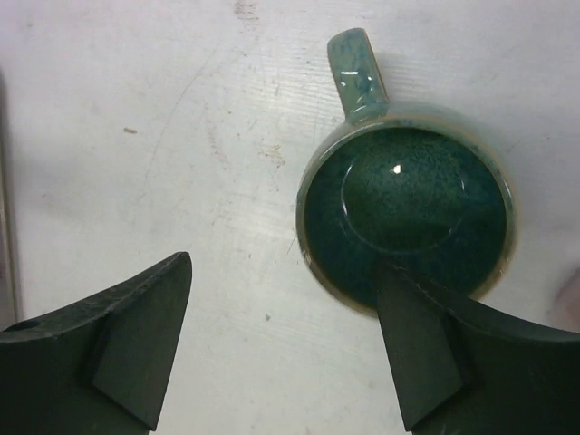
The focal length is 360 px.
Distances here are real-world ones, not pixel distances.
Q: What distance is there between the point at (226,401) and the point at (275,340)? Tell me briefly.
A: Best guess: 3.5 in.
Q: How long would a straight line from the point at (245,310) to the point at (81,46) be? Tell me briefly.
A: Roughly 9.7 in.
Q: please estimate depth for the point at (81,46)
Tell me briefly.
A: Close to 10.9 in.
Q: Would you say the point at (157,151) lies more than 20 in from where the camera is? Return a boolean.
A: False
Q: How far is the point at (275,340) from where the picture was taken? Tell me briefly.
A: 11.2 in or so.
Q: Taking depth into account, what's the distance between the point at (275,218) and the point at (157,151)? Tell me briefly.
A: About 4.3 in apart.
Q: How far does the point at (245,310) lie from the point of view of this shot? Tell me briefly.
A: Around 11.3 in.
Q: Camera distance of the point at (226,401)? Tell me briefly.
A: 12.6 in.
